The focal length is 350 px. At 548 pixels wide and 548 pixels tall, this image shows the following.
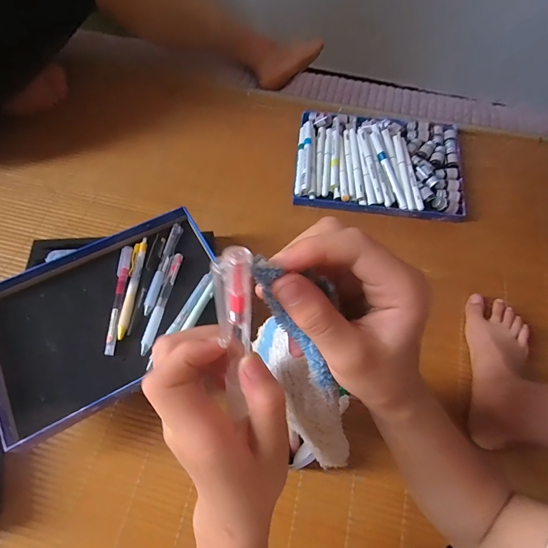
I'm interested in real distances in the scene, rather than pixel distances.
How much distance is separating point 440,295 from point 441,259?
0.188 feet

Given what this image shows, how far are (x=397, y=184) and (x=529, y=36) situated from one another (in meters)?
0.876

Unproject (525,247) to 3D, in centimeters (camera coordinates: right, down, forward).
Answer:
(38.9, -4.1, 54.0)

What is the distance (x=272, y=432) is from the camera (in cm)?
14.8

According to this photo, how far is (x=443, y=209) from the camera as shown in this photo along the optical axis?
21.45 inches

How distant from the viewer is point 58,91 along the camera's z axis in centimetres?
67.0

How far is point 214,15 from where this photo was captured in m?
0.682

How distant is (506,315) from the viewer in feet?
1.501

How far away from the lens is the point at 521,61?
3.331ft

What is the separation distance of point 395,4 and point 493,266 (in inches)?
50.48

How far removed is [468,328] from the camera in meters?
0.471

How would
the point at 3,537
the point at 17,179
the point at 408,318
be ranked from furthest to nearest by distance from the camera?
the point at 17,179, the point at 3,537, the point at 408,318

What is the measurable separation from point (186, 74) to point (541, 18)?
1.020 metres

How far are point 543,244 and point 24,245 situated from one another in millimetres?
791

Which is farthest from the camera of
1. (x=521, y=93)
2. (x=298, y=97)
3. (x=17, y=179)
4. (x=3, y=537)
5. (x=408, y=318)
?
(x=521, y=93)

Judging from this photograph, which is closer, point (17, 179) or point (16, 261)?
point (16, 261)

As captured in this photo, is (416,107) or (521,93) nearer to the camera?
(416,107)

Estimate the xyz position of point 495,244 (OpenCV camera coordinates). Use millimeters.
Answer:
(346, -46, 543)

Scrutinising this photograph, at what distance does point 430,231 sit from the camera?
0.546 metres

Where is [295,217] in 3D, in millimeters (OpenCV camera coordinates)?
(35, -92, 566)

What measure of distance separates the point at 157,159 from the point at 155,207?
10.4 cm

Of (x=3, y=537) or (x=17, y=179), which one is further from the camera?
(x=17, y=179)

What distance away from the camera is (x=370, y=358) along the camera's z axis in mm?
142
